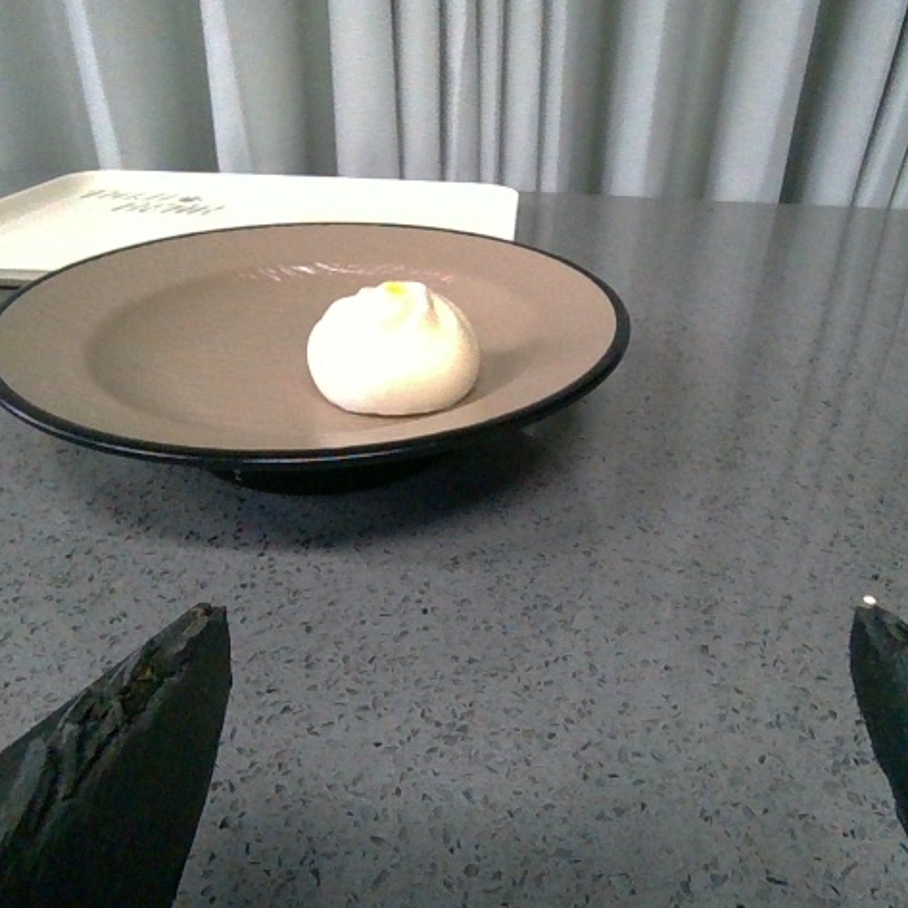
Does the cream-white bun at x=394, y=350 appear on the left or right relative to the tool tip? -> left
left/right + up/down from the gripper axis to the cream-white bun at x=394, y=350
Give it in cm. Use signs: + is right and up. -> [-3.0, -2.4]
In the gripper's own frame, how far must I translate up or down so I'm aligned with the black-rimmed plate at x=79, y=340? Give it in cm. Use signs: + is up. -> -2.8
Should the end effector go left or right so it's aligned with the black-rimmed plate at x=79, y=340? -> left
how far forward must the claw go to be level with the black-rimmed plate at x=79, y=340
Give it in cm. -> 17.3
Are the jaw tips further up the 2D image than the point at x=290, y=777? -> yes
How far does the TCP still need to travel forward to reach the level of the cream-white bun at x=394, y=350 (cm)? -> 15.4
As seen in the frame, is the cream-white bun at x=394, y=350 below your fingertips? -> no
